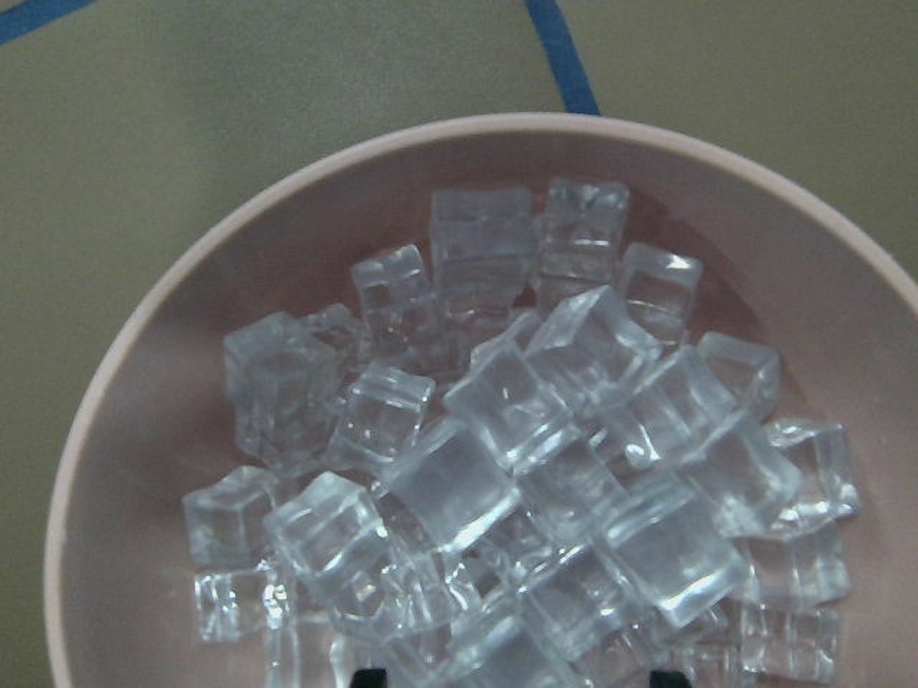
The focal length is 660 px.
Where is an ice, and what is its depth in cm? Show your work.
Position in the image: (748, 366)
Endpoints: (724, 334), (776, 404)
Size in pixels = √((776 - 724)² + (404 - 334)²) = 87 px
Actual size ≈ 2.4 cm
Distance = focal length × actual size / size in pixels = 660 × 2.4 / 87 = 18.2 cm
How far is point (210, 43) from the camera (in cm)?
22.9
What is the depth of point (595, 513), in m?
0.167
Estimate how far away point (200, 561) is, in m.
0.179
